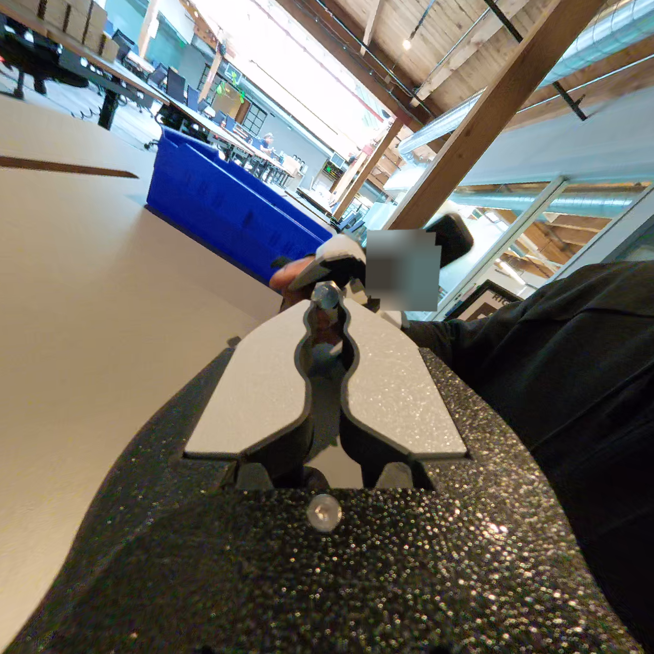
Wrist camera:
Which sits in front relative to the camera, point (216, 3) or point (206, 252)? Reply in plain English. Closer: point (206, 252)
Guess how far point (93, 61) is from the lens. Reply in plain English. It's 163.3cm away.
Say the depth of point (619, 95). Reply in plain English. I'd estimate 250.2cm.
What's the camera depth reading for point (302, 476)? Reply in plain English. 19.3cm, roughly.
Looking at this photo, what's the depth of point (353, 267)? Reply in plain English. 20.2cm.
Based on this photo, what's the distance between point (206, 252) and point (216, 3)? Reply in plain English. Close to 737.6cm.
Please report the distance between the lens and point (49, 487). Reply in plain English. I'd estimate 11.5cm.
